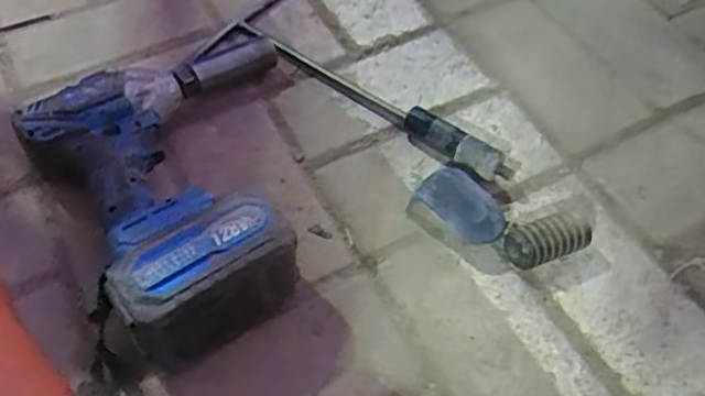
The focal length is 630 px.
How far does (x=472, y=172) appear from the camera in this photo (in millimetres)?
505

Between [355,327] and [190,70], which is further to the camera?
[190,70]

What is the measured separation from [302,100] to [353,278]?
193 millimetres

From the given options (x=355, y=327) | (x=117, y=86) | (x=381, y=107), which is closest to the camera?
(x=355, y=327)

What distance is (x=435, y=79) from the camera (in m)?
0.592

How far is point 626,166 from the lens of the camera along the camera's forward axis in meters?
0.533

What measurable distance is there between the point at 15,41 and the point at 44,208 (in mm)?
219

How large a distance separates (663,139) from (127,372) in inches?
18.35

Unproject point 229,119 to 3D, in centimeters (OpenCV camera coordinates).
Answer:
(-10.9, -7.0, 55.6)

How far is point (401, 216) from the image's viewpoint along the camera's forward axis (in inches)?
19.47

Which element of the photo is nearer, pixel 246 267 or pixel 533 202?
pixel 246 267

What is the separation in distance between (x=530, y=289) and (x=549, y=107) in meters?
0.263

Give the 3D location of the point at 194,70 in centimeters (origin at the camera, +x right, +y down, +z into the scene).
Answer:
(-13.4, -10.7, 53.1)

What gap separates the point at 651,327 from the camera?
1.440ft

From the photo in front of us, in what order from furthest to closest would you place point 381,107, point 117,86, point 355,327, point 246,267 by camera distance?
point 381,107 > point 117,86 > point 355,327 > point 246,267

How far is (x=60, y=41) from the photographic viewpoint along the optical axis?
62.5cm

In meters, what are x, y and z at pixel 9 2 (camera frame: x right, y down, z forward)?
(-0.361, -0.206, 0.661)

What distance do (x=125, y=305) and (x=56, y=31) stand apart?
388 mm

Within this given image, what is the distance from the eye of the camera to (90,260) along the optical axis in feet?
1.548

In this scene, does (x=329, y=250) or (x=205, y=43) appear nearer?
(x=329, y=250)

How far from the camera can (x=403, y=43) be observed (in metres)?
0.626

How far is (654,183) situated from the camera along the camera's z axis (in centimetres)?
52.1

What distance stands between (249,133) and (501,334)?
0.895 ft
